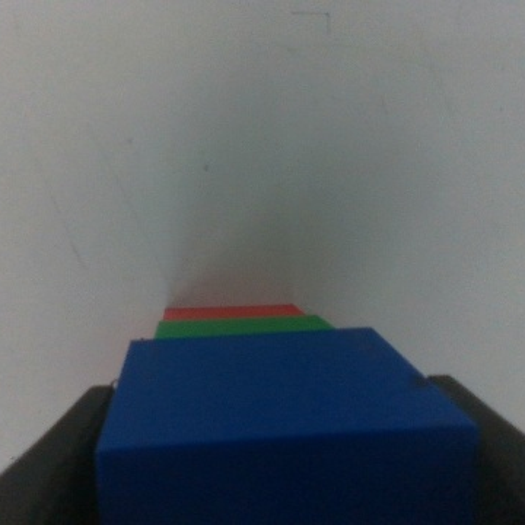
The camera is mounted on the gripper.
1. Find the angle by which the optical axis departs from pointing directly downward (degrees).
8
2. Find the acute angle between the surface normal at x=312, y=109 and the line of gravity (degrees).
0
